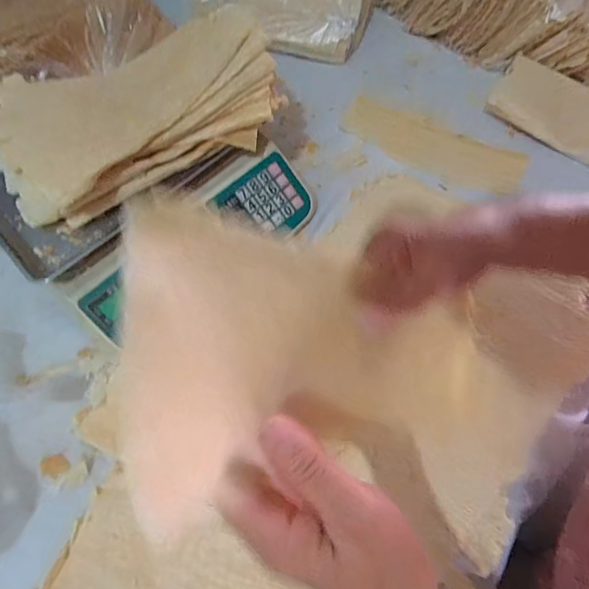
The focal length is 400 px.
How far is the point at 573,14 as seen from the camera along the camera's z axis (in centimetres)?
55.4

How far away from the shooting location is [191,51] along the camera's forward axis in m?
0.481

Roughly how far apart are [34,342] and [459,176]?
617 millimetres

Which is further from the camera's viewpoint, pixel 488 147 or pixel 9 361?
pixel 488 147

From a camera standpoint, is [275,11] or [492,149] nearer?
[492,149]

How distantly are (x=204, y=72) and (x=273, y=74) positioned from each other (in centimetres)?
7.9

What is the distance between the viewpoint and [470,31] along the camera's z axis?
2.159 feet

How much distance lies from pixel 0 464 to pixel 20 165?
12.25 inches

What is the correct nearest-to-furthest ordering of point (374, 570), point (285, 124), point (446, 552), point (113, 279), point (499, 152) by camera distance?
point (374, 570) → point (446, 552) → point (113, 279) → point (499, 152) → point (285, 124)

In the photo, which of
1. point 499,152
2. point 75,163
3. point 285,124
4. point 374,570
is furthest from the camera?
point 285,124

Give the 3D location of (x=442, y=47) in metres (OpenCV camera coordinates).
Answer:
(0.267, -0.443, 0.709)

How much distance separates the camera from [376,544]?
173 mm

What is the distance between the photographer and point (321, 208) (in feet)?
1.841

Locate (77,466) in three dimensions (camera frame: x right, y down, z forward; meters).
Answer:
(-0.238, 0.189, 0.442)

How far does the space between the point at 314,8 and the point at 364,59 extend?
0.385ft

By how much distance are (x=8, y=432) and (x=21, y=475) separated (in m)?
0.049

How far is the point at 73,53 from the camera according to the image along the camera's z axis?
647 millimetres

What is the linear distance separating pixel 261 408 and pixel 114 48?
71.0 cm

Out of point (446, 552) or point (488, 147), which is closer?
point (446, 552)

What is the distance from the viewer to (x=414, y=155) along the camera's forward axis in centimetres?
60.5

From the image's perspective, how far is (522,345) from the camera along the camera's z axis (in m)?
0.434

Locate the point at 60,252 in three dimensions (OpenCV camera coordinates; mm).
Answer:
(-253, -46, 438)

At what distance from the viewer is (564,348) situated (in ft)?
1.404
